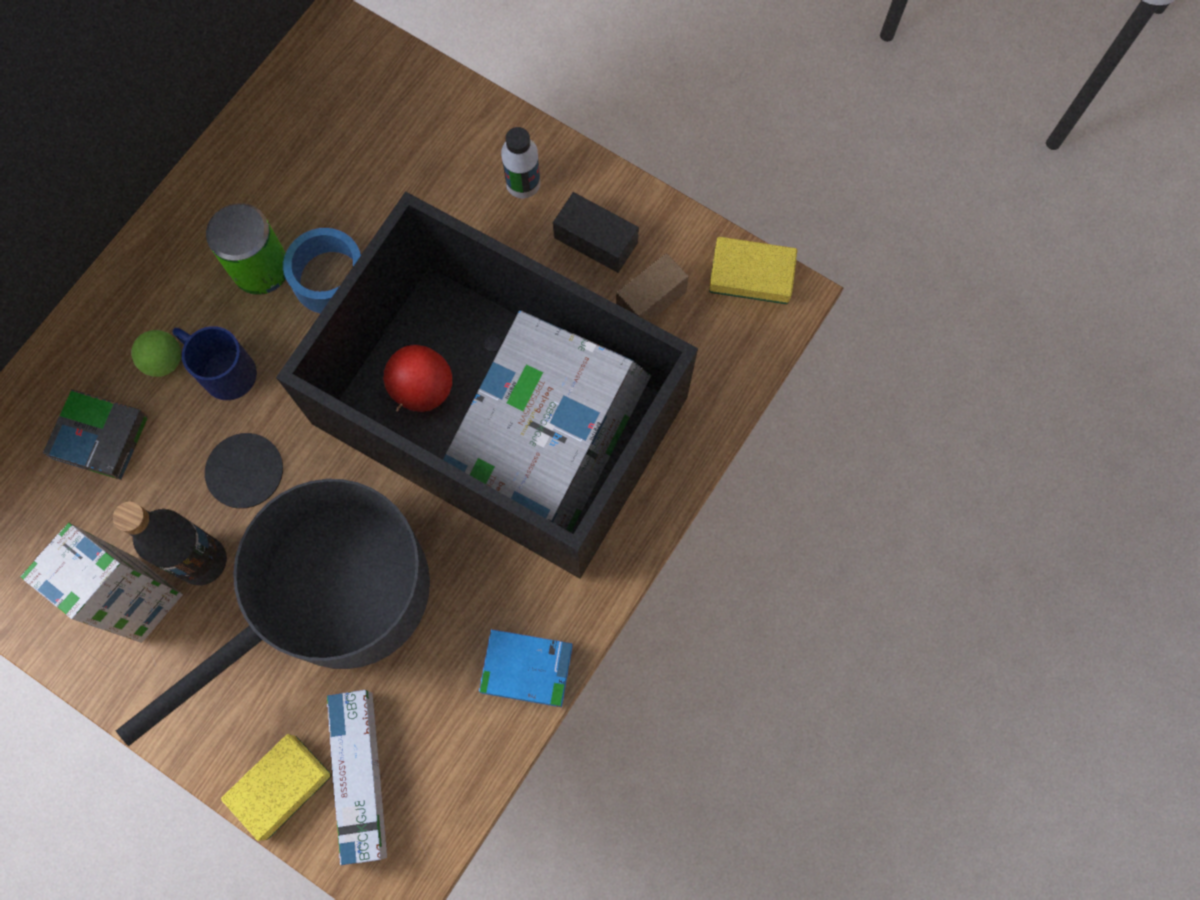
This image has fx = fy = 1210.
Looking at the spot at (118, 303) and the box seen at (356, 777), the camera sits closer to the box seen at (356, 777).
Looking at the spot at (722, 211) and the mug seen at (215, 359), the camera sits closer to the mug seen at (215, 359).
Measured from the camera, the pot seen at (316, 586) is 1.41 m away.
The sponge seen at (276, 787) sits 1.32 m from the camera.
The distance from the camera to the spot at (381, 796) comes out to 1.35 m.
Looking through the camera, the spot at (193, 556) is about 1.32 m away.
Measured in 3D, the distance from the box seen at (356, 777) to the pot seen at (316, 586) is 0.23 m.
